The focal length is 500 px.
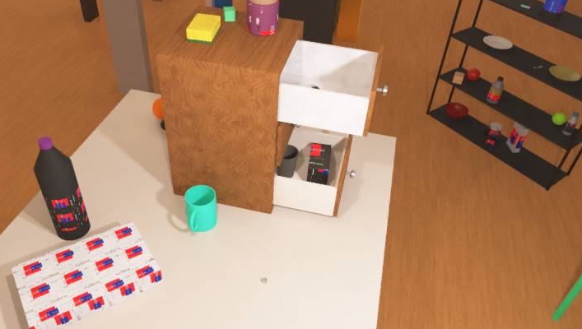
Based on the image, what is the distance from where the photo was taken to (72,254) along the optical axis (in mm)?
1252

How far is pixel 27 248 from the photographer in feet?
4.338

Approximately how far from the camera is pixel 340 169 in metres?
1.454

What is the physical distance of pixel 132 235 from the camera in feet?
4.300

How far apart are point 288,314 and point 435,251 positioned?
1212mm

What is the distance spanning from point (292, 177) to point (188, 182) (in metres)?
0.326

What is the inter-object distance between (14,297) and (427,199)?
6.157 ft

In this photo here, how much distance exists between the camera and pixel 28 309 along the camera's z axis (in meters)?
1.128

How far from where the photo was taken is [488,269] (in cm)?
217.8

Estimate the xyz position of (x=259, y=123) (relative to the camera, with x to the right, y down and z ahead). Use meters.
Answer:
(-0.080, -0.104, 1.269)

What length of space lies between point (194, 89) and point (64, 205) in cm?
44.7

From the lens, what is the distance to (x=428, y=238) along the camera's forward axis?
2292 millimetres

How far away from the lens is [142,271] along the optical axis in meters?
1.227

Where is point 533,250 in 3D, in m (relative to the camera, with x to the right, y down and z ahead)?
(1.116, 0.395, 2.279)

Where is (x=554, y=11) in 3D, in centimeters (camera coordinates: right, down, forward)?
(120.7, -70.4, 227.9)

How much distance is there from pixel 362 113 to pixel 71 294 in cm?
81.4

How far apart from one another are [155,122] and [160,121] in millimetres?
18

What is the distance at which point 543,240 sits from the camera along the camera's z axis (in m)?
2.329
